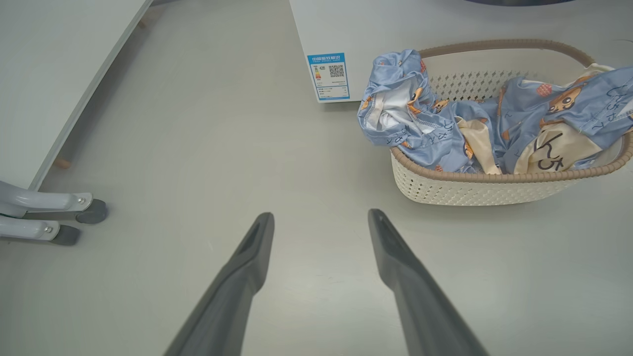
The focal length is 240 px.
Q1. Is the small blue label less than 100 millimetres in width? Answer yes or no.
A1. yes

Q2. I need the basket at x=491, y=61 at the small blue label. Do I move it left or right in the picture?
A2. left

